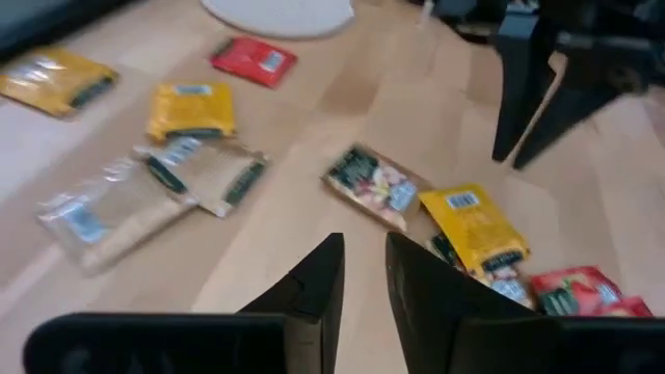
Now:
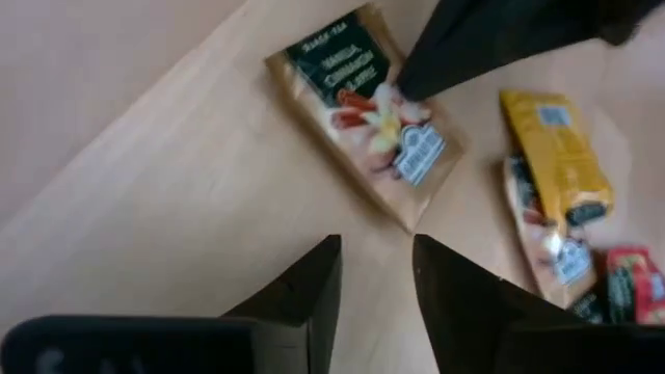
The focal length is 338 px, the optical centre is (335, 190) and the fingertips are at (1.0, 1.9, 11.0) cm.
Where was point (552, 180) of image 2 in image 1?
[465, 245]
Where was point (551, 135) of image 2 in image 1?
[461, 214]
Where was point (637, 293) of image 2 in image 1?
[579, 303]
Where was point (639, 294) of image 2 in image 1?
[582, 303]
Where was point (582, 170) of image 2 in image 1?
[493, 229]
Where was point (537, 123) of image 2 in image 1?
[448, 208]
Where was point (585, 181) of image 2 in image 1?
[497, 239]
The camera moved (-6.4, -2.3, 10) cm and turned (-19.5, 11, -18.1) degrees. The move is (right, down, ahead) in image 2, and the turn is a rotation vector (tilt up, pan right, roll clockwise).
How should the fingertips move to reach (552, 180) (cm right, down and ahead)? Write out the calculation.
Same point in image 1: (465, 245)
Lens distortion: small
Corrected for the turn = (465, 245) rotated by (19.5, -11, 18.1) degrees = (390, 156)
Parallax in x = 390 - 552 = -162 px
Pixels from centre = 390 - 335 = 55 px
Depth = (focal length * move right - pixels from centre * move ahead) / parallax = (338 * (-6.4) - 55 * 10) / (-162) = (-2163.2 - 550) / (-162) = -2713.2 / (-162) = 16.7 cm
Right of the camera = (x - centre x) * depth / focal length = (552 - 335) * 16.7 / 338 = 10.7 cm
Down from the camera = (y - centre y) * depth / focal length = (180 - 190) * 16.7 / 338 = -0.5 cm
Offset = (right, down, depth) - fingertips = (10.7, -0.5, 16.7) - (1.0, 1.9, 11.0) = (9.7, -2.4, 5.7) cm
Would closing now pinch that exact spot? no
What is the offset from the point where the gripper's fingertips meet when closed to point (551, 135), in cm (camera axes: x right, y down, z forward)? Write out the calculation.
Same point in image 1: (461, 214)
Lens distortion: small
Corrected for the turn = (461, 214) rotated by (19.5, -11, 18.1) degrees = (398, 127)
Parallax in x = 398 - 551 = -153 px
Pixels from centre = 398 - 335 = 63 px
Depth = (focal length * move right - pixels from centre * move ahead) / parallax = (338 * (-6.4) - 63 * 10) / (-153) = (-2163.2 - 630) / (-153) = -2793.2 / (-153) = 18.3 cm
Right of the camera ≈ 11.9 cm
Down from the camera ≈ -3.0 cm
Offset = (right, down, depth) - fingertips = (11.9, -3.0, 18.3) - (1.0, 1.9, 11.0) = (10.9, -4.9, 7.3) cm
Would closing now pinch that exact spot? no
